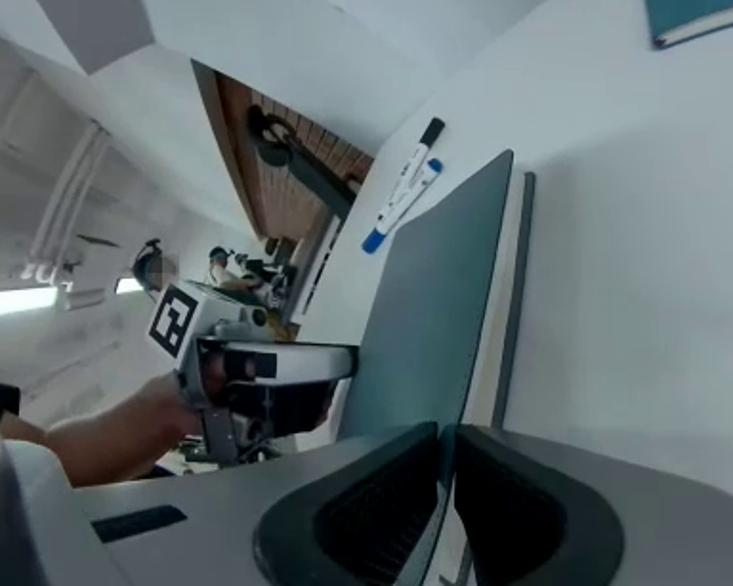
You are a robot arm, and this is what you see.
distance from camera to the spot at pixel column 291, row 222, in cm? 311.2cm.
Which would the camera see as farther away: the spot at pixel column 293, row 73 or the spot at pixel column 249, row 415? The spot at pixel column 293, row 73.
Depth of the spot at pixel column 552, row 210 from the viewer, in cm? 11.5cm.
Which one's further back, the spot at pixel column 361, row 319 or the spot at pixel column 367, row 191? The spot at pixel column 367, row 191.
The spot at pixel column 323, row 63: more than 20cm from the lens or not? Yes.
